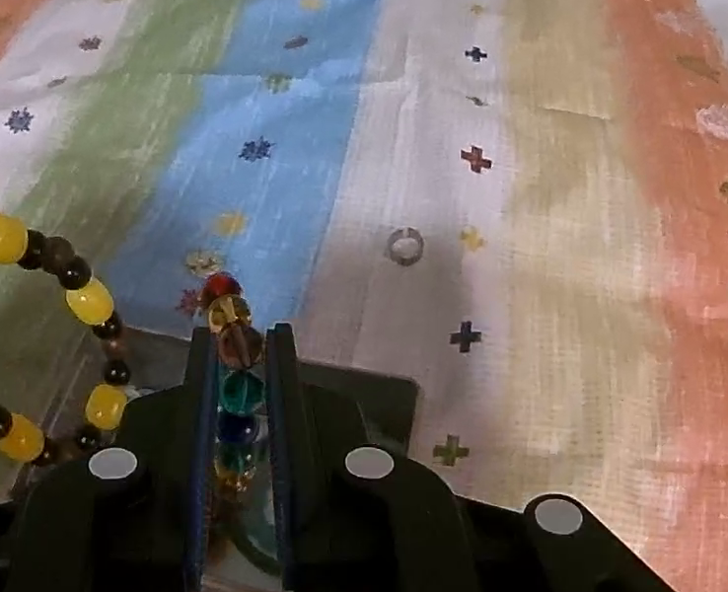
**I want to know how far the point at (713, 514) is from the camera.
[1] 24 centimetres [2] 52 centimetres [3] 36 centimetres [4] 17 centimetres**
1

**Depth estimate for the point at (578, 245), please.
[1] 33 centimetres [2] 18 centimetres [3] 58 centimetres**
1

**The point at (355, 259) is how far from the point at (672, 116)?
[1] 105 centimetres [2] 40 centimetres [3] 65 centimetres [4] 25 centimetres**
4

